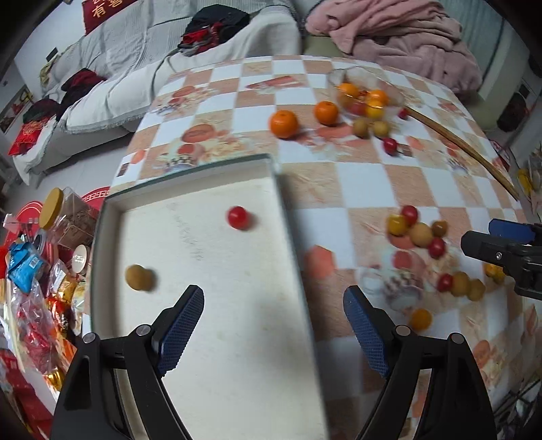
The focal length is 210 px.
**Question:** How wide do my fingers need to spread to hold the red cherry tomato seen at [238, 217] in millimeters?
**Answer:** 22

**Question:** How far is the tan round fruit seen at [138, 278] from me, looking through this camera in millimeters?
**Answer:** 165

